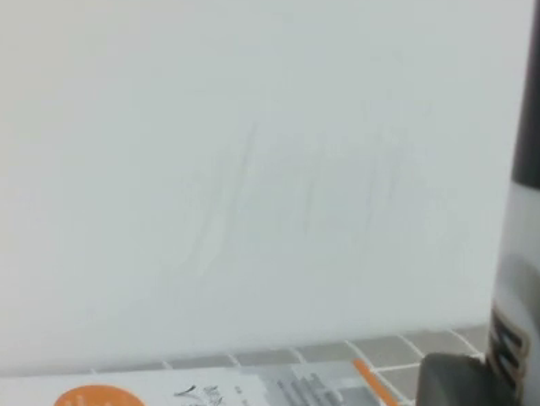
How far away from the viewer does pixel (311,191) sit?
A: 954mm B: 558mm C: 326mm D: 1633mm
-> B
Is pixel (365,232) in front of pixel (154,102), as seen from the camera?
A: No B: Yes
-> A
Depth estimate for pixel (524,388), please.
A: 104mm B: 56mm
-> A
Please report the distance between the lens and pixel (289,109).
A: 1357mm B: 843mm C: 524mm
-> C
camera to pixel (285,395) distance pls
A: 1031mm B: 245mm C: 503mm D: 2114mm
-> C
